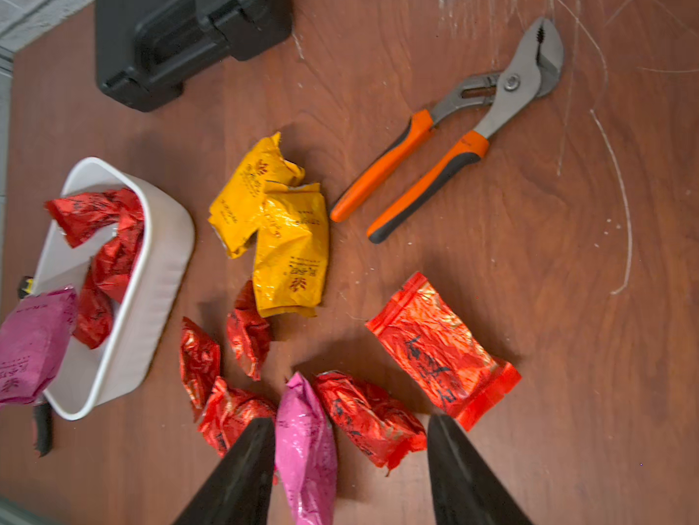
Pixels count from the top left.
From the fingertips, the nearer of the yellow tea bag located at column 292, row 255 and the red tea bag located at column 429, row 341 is the red tea bag.
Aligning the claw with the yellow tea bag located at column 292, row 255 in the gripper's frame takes 0.051 m to the left and 0.031 m down.
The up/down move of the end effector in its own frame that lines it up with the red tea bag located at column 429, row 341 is 0.067 m down.
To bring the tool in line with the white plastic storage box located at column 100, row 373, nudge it left.
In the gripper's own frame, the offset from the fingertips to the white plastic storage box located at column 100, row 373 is 0.252 m to the left, 0.158 m down and 0.174 m forward.
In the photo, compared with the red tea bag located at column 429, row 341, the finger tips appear lower.
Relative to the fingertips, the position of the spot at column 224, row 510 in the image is lower.
